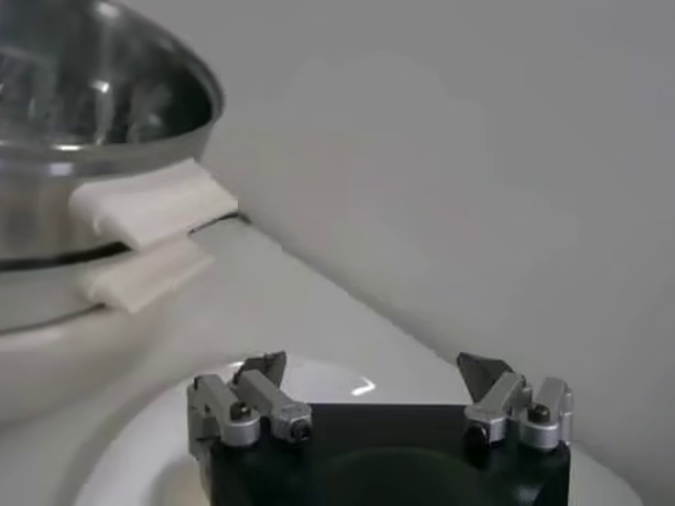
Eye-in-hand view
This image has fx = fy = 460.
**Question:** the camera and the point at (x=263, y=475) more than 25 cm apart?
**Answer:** no

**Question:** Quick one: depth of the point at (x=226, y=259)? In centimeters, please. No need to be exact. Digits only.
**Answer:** 53

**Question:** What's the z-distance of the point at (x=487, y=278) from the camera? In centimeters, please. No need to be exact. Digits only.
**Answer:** 52

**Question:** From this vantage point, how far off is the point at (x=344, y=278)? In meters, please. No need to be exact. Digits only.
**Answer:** 0.59

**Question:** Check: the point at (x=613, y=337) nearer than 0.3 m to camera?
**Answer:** no

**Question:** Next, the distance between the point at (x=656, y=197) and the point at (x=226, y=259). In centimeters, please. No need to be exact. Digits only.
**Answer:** 44

